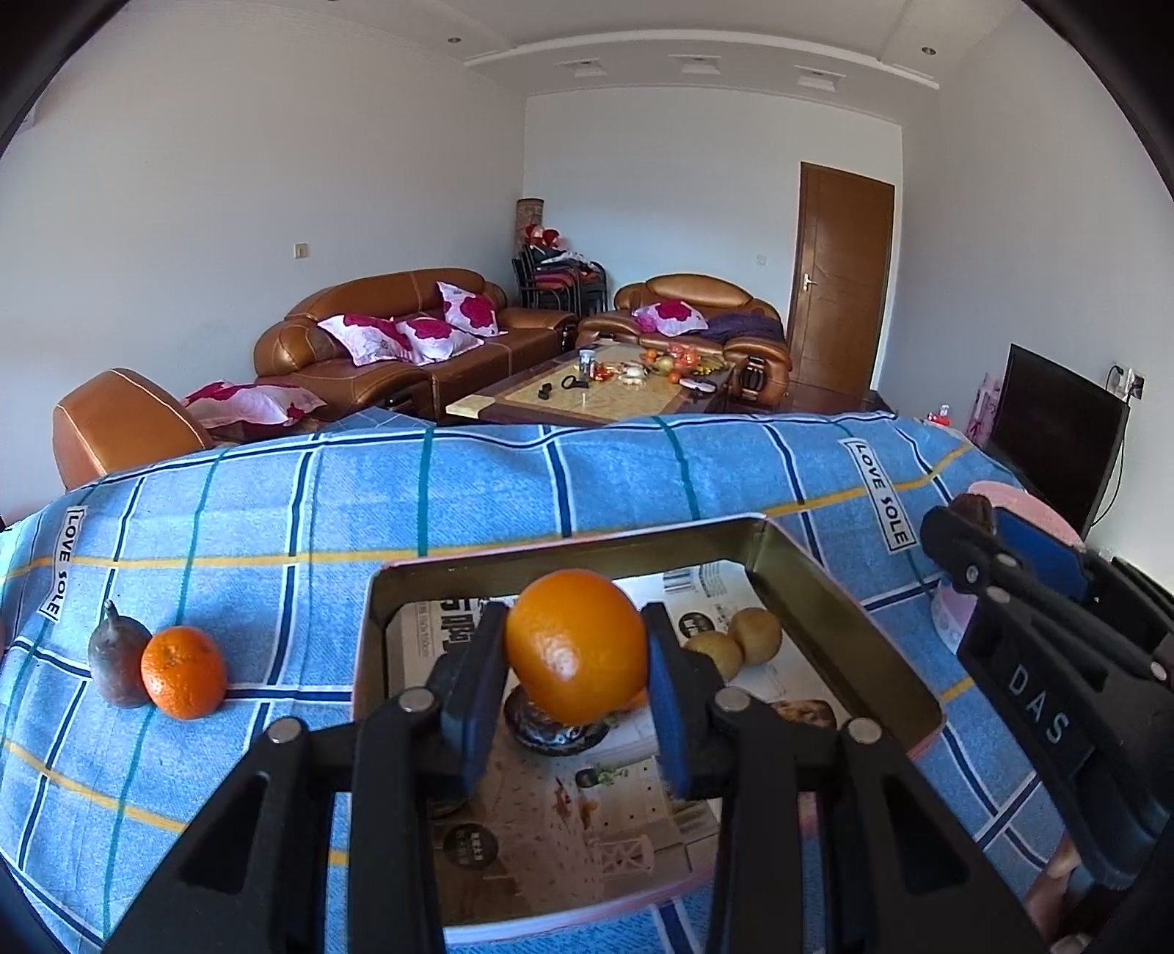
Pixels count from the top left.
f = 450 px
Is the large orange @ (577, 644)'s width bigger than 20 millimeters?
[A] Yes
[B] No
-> A
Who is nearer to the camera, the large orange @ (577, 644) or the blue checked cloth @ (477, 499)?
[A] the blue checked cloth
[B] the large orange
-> B
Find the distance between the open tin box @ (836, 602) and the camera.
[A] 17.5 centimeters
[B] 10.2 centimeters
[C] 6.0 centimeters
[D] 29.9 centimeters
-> A
